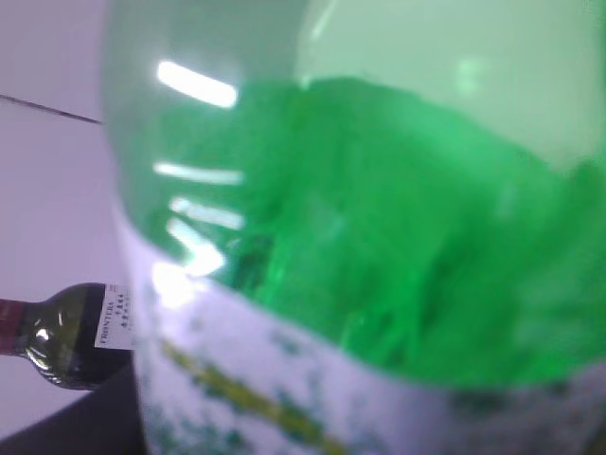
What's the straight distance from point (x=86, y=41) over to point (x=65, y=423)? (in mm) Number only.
363

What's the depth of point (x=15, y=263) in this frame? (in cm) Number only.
39.1

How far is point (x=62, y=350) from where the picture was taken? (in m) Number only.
0.254

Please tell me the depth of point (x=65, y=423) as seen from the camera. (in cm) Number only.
6.9

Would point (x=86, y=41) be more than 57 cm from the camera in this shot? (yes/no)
No

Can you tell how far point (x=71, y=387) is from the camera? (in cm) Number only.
25.8

